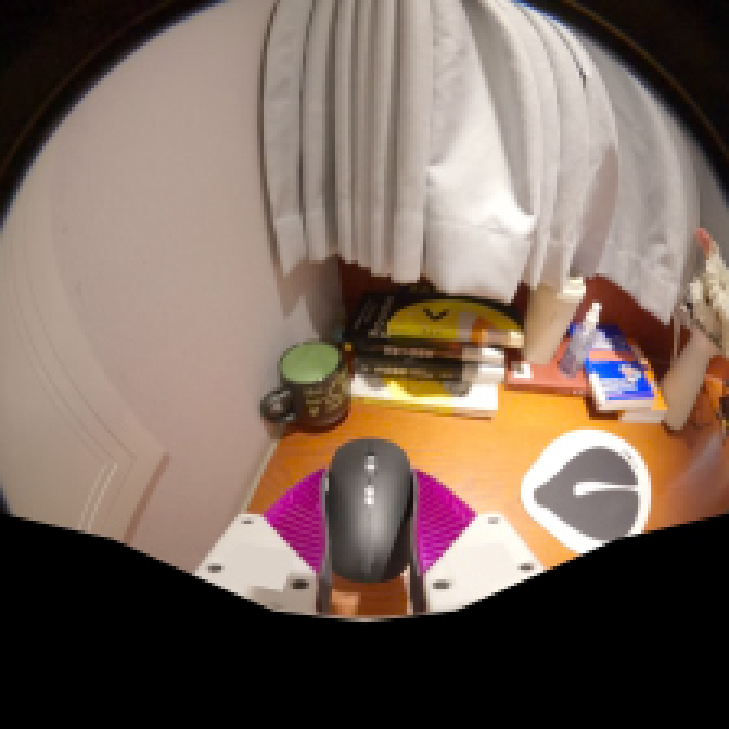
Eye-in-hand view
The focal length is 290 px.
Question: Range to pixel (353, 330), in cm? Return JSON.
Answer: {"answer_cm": 44.6}

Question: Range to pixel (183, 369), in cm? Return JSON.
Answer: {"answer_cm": 20.8}

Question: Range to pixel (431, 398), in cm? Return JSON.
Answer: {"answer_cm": 38.9}

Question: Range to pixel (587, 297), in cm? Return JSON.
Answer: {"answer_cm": 42.0}

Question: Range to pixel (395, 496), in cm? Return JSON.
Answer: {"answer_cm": 12.1}

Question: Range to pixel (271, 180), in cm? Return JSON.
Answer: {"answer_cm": 25.0}

